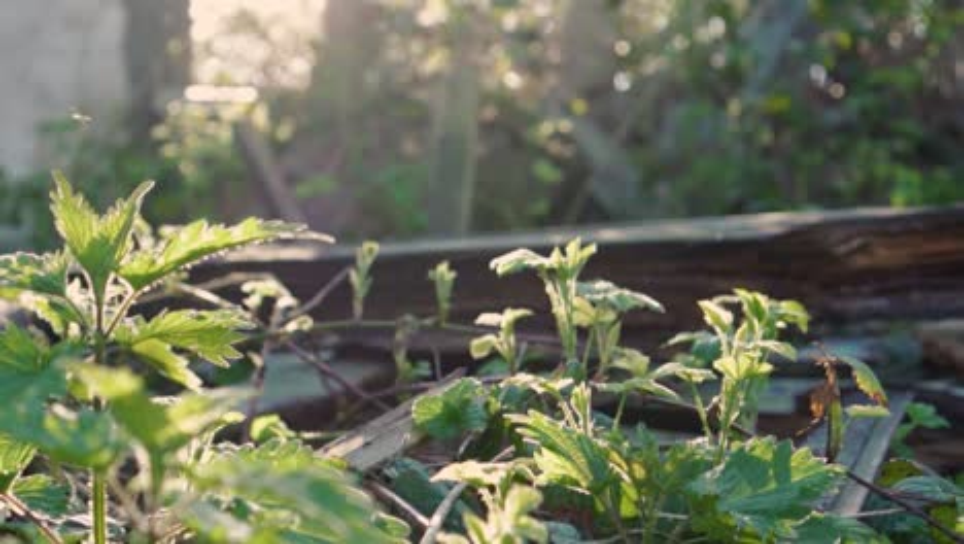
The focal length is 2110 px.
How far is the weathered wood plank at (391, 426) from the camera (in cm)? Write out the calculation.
Endpoints: (319, 453), (465, 370)
True size ≈ 9.4 cm
Apparent size = √((465 − 319)² + (453 − 370)²) = 168 px
Depth = focal length × true size / apparent size = 2110 × 9.4 / 168 = 118.1 cm
